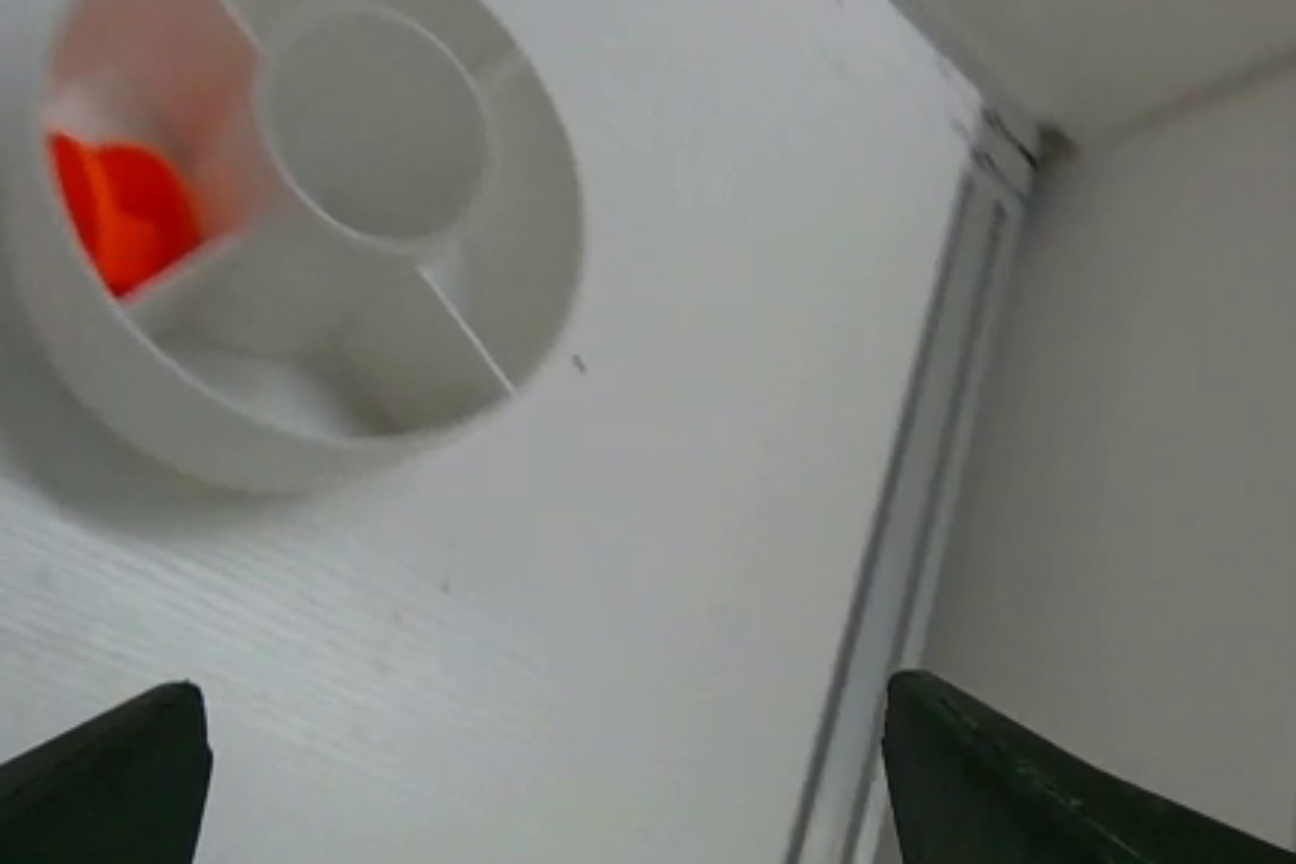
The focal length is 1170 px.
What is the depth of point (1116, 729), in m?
0.478
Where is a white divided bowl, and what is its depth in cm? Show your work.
Location: (359, 128)
Edge pixels: (34, 118), (572, 298)
Apparent span = √((572 − 34)² + (298 − 118)²) = 567 px
Physical span ≈ 14.9 cm
Distance = focal length × physical span / apparent span = 1170 × 14.9 / 567 = 30.7 cm
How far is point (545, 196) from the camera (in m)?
0.343
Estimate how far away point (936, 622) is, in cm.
56.6
